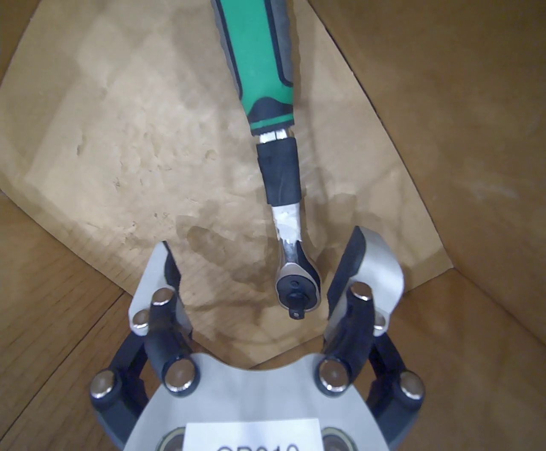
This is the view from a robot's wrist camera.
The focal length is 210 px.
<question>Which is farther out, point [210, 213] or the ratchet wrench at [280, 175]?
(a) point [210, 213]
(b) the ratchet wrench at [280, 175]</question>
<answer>a</answer>
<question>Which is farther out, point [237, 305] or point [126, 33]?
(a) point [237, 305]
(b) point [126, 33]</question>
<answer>a</answer>
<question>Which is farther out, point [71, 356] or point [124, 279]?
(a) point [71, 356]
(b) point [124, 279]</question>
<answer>b</answer>
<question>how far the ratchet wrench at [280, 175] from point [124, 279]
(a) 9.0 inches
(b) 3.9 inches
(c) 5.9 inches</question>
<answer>c</answer>
